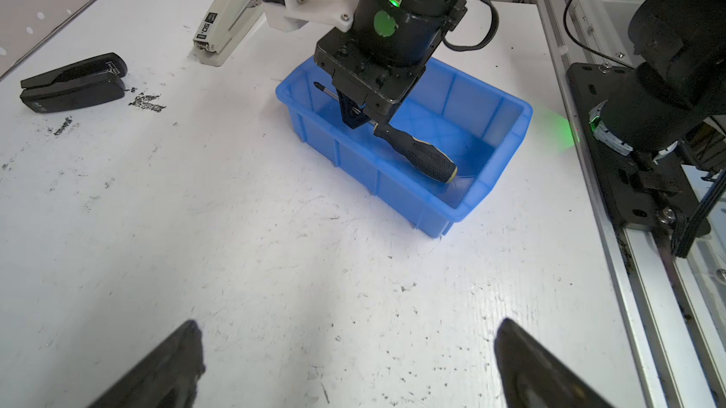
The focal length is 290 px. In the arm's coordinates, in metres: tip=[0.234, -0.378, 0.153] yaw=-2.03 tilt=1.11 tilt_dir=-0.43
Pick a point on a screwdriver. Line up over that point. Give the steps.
Screwdriver: pixel (421, 153)
Spot straight below the gripper: (353, 368)
Offset right in the picture: about 0.067 m
Offset up in the picture: about 0.154 m
Picture right, in the arm's axes = (cos(yaw), sin(yaw)) = (cos(-2.03), sin(-2.03)) = (-0.443, -0.896)
Picture up, in the arm's axes = (-sin(yaw), cos(yaw)) = (0.896, -0.443)
Move = offset right * picture right + offset up * picture up = 0.067 * (-0.443, -0.896) + 0.154 * (0.896, -0.443) = (0.108, -0.128) m
New position = tip + move = (0.234, -0.378) + (0.108, -0.128) = (0.342, -0.506) m
Length of the move = sqrt(0.108^2 + (-0.128)^2) = 0.167 m
Lined up before the move (within 0.02 m)? 0.167 >= 0.02, so no
